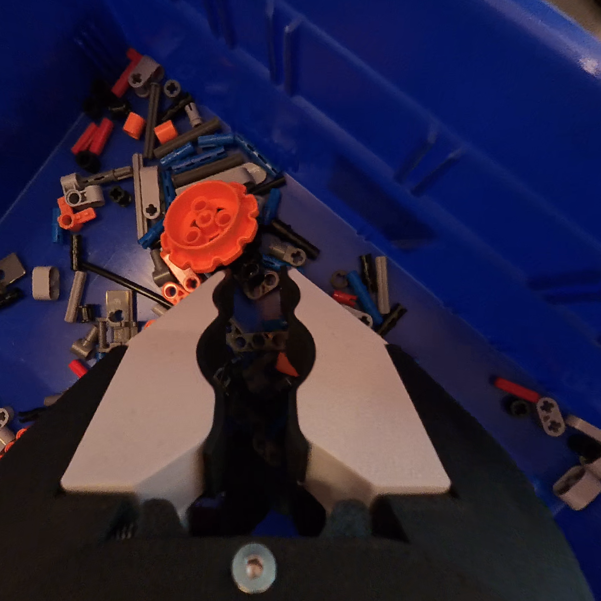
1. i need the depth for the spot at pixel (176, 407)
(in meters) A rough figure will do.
0.07 m.
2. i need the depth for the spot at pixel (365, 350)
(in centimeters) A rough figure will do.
10 cm.
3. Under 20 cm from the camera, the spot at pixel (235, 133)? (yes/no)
Yes.
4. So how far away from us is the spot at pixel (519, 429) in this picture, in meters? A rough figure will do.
0.16 m.
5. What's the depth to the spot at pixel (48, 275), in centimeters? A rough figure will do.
15 cm.
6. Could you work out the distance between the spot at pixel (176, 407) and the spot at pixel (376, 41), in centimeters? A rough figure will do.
8 cm.
